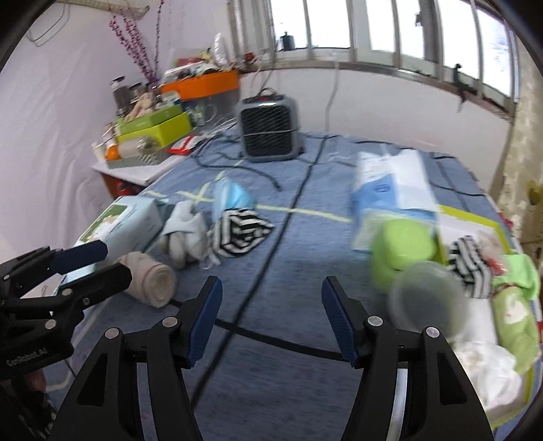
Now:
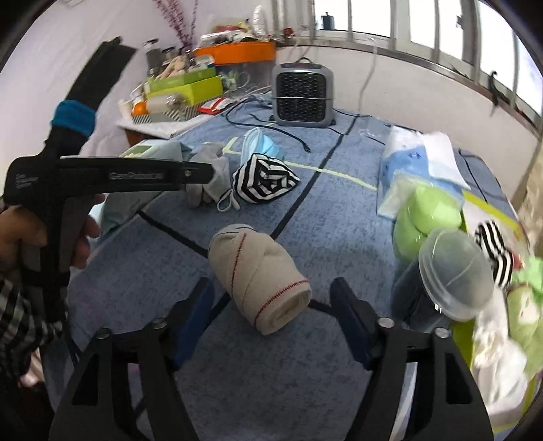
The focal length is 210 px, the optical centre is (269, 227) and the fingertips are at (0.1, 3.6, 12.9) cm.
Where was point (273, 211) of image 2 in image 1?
[252, 262]
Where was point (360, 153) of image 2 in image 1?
[330, 183]
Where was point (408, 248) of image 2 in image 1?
[383, 284]
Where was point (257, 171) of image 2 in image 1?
[230, 228]
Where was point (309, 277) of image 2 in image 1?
[292, 325]
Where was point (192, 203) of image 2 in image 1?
[177, 266]
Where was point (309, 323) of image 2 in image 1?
[297, 366]
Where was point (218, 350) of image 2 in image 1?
[221, 398]
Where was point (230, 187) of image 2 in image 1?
[209, 246]
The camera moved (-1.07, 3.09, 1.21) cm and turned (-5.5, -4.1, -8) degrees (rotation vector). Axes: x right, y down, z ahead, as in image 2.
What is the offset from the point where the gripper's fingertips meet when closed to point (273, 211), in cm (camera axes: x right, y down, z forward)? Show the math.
Match in image 1: (252, 262)
Lens distortion: small
Without the rotation = (252, 262) rotated by (5.5, 4.1, 8) degrees = (264, 240)
Parallax in y = 240 − 211 = 29 px
Pixels from centre = 240 − 227 = 13 px
Depth = (focal length × move down − pixels from centre × move ahead) / parallax = (210 × 3.09 − 13 × 1.21) / 29 = (648.9 − 15.73) / 29 = 633.17 / 29 = 21.8 cm
Right of the camera = (x − centre x) × depth / focal length = (273 − 269) × 21.8 / 210 = 0.4 cm
Down from the camera = (y − centre y) × depth / focal length = (211 − 227) × 21.8 / 210 = -1.7 cm
From the fingertips = (right, down, depth) − fingertips = (0.4, -1.7, 21.8) − (0.1, 3.6, 12.9) = (0.3, -5.3, 8.9) cm
Would closing now pinch that exact spot? no
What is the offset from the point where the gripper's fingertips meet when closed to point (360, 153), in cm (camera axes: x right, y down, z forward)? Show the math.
Match in image 1: (330, 183)
Lens distortion: too large to triangulate
Depth ≈ 28.6 cm
Right of the camera ≈ 13.9 cm
Down from the camera ≈ -11.4 cm
From the fingertips = (right, down, depth) − fingertips = (13.9, -11.4, 28.6) − (0.1, 3.6, 12.9) = (13.8, -15.0, 15.7) cm
Would closing now pinch that exact spot? no
